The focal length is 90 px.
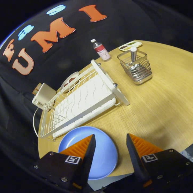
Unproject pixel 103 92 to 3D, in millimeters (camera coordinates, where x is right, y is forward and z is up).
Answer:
(27, 332, 18)

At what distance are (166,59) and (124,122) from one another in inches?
12.42

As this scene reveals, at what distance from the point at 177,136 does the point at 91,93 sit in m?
0.344

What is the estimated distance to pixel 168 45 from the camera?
261 mm

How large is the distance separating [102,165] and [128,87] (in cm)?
27.8

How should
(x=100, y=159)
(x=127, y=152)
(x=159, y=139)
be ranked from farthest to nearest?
1. (x=100, y=159)
2. (x=127, y=152)
3. (x=159, y=139)

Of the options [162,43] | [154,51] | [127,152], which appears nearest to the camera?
[127,152]

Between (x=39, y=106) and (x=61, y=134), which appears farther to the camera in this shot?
(x=39, y=106)

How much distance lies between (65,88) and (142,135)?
0.375 meters

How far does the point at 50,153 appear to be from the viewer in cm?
6.7

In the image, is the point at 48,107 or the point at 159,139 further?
the point at 48,107

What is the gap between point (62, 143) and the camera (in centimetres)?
25.8

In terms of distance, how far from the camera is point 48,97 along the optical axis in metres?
0.542

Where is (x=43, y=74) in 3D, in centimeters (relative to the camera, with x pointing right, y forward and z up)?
(-52.9, 72.2, 24.6)

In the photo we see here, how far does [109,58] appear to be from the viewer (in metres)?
0.488

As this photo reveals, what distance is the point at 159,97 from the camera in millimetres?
179

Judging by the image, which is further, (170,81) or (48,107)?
(48,107)

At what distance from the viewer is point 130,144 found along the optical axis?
0.098 metres

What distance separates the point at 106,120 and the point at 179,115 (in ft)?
0.645

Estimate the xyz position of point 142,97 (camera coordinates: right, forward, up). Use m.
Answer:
(0.123, 0.214, -0.003)

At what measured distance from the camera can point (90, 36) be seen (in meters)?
0.541

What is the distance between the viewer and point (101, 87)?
355mm

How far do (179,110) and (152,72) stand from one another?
17.8cm
